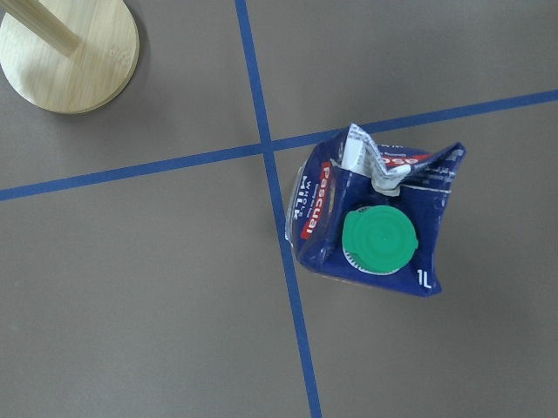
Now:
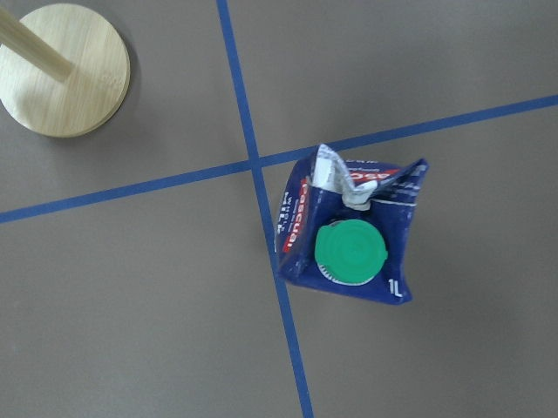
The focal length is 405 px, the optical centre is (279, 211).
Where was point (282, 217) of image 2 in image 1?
[299, 202]
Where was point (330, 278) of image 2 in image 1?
[357, 266]
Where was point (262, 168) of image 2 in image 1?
[274, 152]
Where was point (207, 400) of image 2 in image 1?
[211, 387]
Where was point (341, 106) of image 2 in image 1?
[357, 90]
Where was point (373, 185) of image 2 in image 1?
[406, 169]
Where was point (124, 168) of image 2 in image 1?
[131, 148]
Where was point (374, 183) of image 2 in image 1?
[407, 167]
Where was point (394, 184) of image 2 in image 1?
[427, 169]
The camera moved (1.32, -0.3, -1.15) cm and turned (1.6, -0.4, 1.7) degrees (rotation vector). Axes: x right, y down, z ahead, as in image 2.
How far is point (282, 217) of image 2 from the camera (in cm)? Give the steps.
In image 1: (299, 202)
Lens distortion: small
Corrected for the turn = (299, 202) rotated by (-1.6, 0.4, -1.7) degrees = (302, 213)
Disparity in x = 302 - 282 = 20 px
Pixels from centre = 302 - 279 = 23 px
Depth = (focal length * move right - pixels from centre * move ahead) / disparity = (405 * 1.32 - 23 * (-1.15)) / 20 = (534.6 - (-26.45)) / 20 = 561.05 / 20 = 28.1 cm
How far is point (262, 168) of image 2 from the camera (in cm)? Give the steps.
In image 1: (274, 152)
Lens distortion: small
Corrected for the turn = (274, 152) rotated by (-1.6, 0.4, -1.7) degrees = (275, 164)
Disparity in x = 275 - 262 = 13 px
Pixels from centre = 275 - 279 = -4 px
Depth = (focal length * move right - pixels from centre * move ahead) / disparity = (405 * 1.32 - (-4) * (-1.15)) / 13 = (534.6 - 4.6) / 13 = 530 / 13 = 40.8 cm
